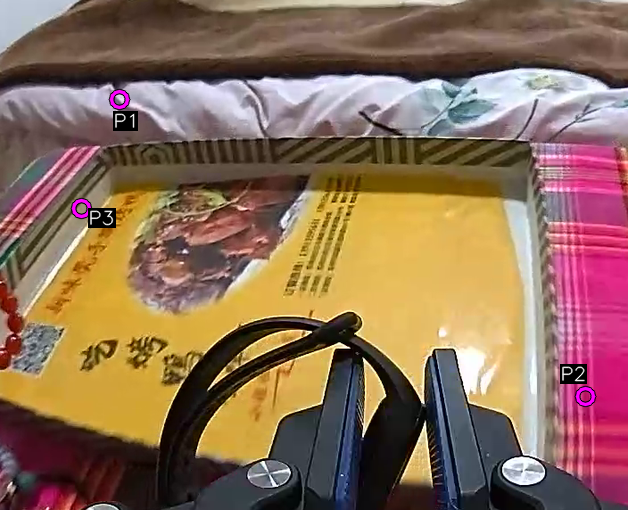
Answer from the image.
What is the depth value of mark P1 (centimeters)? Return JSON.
{"value_cm": 68.3}
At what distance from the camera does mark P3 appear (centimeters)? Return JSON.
{"value_cm": 39.6}
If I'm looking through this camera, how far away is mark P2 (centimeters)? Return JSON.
{"value_cm": 22.6}
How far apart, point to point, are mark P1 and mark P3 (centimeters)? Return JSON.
{"value_cm": 34.4}
